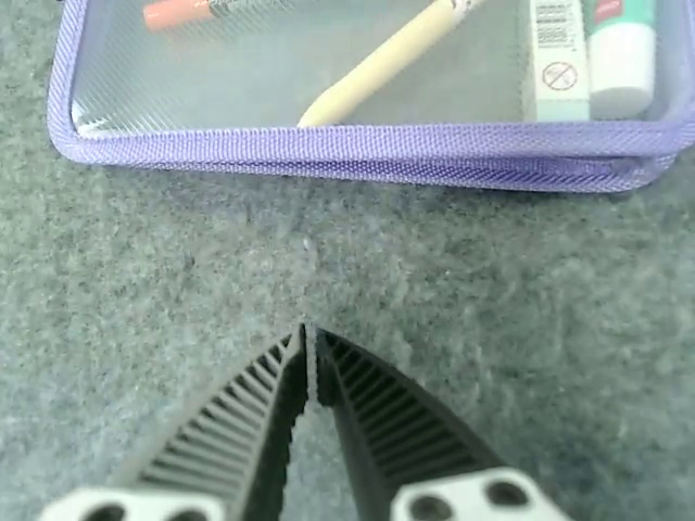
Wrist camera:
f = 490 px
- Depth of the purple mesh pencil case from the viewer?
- Around 7.4 in.
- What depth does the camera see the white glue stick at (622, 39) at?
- 5.8 in, roughly.
